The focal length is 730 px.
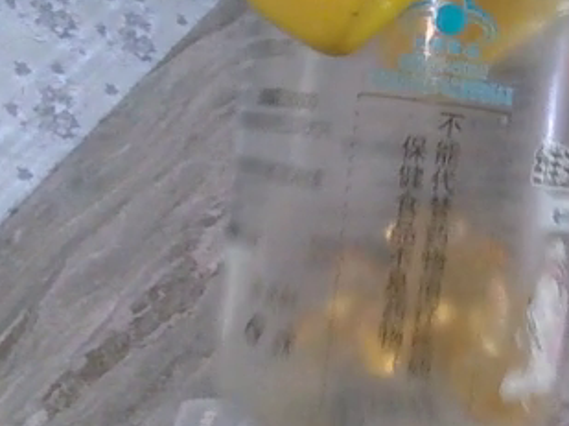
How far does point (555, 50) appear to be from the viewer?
9.3cm

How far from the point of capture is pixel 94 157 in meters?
0.648

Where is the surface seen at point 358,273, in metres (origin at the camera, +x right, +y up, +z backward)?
(0.010, -0.008, -0.096)

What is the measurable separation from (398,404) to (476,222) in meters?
0.027

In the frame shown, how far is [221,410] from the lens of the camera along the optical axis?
34.5 centimetres

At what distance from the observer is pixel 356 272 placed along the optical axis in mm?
96

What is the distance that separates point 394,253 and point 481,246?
0.039ft

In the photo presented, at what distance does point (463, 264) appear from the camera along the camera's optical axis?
9.5cm

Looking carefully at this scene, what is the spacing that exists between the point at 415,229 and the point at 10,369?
1.424 ft

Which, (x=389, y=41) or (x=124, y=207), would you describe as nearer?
(x=389, y=41)

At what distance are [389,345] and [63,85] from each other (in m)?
0.622

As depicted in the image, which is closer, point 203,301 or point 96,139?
point 203,301

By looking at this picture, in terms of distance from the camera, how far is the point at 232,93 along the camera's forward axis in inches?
24.74

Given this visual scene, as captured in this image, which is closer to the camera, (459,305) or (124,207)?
(459,305)

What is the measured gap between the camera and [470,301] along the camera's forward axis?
0.313ft

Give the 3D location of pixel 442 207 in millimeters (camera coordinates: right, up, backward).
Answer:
(21, 1, -94)

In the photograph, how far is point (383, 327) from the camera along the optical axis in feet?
0.315
